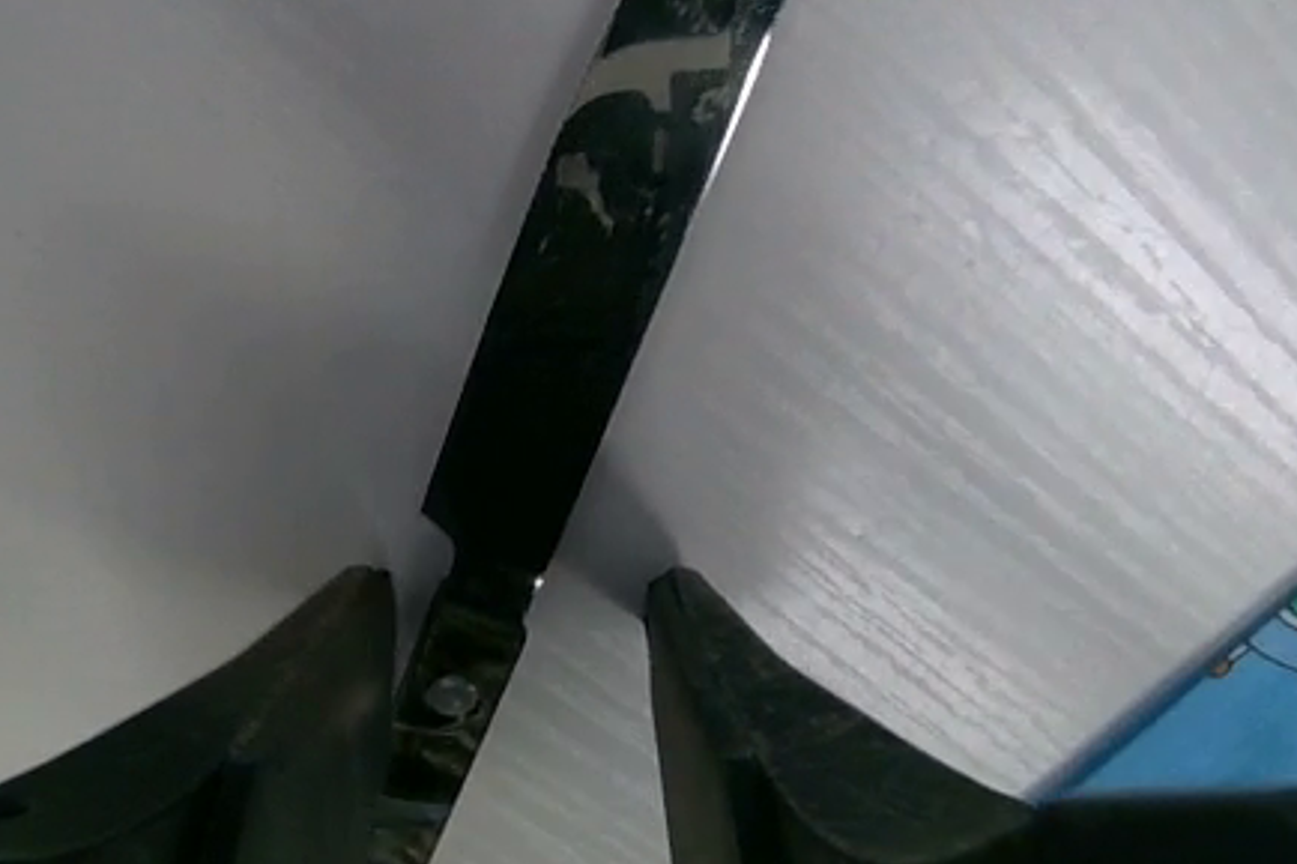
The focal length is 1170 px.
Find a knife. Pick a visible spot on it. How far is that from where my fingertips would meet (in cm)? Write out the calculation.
Where the fingertips would meet: at (521, 584), depth ≈ 14.9 cm
Knife: at (661, 97), depth ≈ 12.2 cm
Forward = object depth − fingertip depth = 12.2 − 14.9 = -2.7 cm
Right of the fingertips ≈ 1.6 cm
Down from the fingertips ≈ -5.4 cm
Straight-line distance = √(forward² + right² + down²) = √((-2.7)² + 1.6² + (-5.4)²) = 6.2 cm
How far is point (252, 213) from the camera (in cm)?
12.9
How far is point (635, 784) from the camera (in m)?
0.160
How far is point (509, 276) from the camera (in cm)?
13.0
